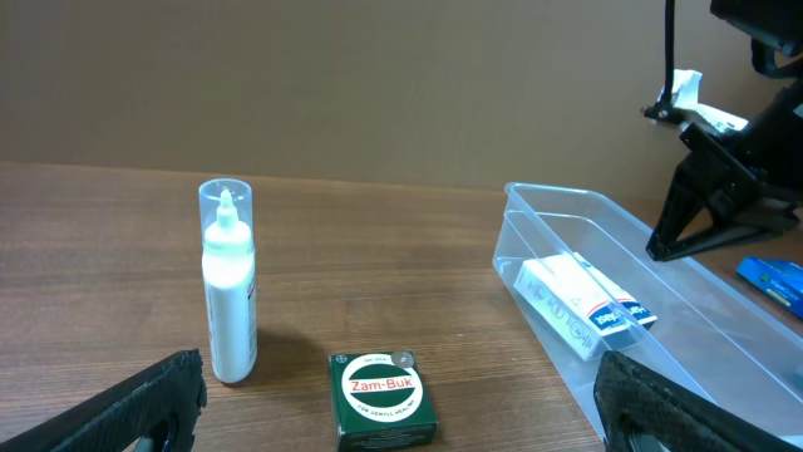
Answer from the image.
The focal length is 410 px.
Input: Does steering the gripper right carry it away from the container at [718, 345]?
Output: no
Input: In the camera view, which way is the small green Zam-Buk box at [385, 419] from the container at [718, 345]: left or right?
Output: left
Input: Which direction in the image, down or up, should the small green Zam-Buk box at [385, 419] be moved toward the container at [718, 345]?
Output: up
